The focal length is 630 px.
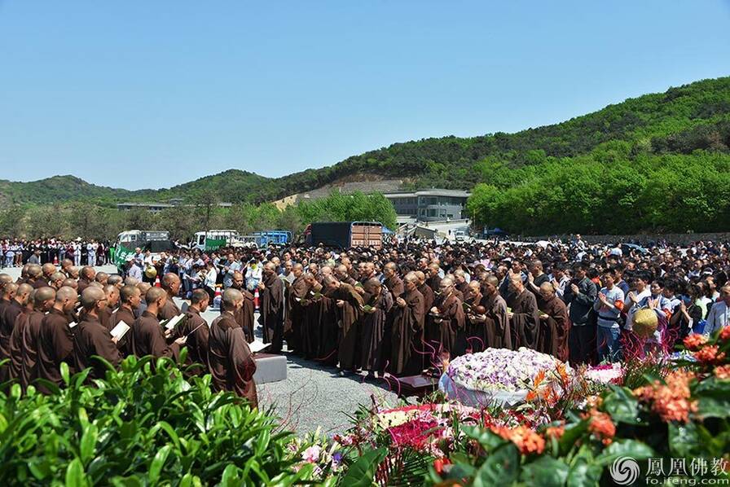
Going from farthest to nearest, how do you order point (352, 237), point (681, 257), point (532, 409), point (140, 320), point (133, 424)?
point (352, 237), point (681, 257), point (140, 320), point (532, 409), point (133, 424)

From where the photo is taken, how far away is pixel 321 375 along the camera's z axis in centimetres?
1136

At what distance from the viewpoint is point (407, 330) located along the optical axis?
10.7 metres

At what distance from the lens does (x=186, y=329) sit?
7.23 m

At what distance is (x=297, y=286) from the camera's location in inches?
524

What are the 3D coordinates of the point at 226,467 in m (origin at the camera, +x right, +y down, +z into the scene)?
(-0.58, 0.94, 2.64)

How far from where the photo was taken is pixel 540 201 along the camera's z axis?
255ft

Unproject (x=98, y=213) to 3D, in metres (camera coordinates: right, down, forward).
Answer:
(-25.85, -2.89, 61.34)

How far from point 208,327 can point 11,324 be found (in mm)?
3074

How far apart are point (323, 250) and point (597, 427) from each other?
2774 cm

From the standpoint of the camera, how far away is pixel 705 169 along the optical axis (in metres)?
63.8

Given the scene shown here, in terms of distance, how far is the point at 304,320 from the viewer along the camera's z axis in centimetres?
1302

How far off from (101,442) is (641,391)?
2.10 metres

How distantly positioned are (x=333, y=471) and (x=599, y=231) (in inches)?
2743

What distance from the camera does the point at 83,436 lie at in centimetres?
251

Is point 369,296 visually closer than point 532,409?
No

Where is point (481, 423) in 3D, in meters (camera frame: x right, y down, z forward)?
(0.70, 1.08, 3.81)

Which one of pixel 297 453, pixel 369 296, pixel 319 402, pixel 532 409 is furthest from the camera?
pixel 369 296

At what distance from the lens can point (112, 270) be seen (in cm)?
3662

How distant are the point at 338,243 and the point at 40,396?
37.0 meters

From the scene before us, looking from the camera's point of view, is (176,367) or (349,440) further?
(349,440)

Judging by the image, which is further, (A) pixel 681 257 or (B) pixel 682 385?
(A) pixel 681 257

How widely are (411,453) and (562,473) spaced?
2063 millimetres
